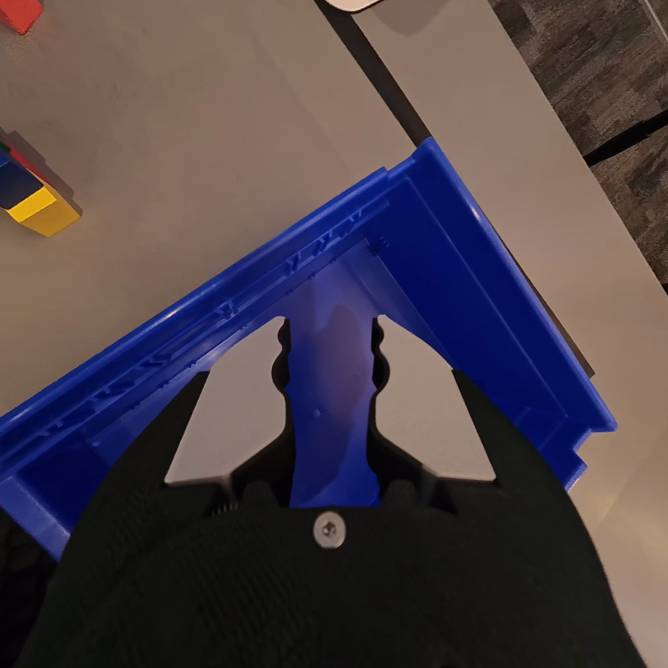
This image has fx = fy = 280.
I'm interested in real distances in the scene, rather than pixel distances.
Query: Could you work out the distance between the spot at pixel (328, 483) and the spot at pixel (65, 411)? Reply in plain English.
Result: Roughly 7.2 inches.
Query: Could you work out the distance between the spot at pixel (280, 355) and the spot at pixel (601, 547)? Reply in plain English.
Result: Roughly 17.3 inches.
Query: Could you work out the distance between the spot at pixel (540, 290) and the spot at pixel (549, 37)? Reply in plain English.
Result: Roughly 72.6 inches.
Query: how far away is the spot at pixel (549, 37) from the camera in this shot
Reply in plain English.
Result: Estimated at 51.4 inches.
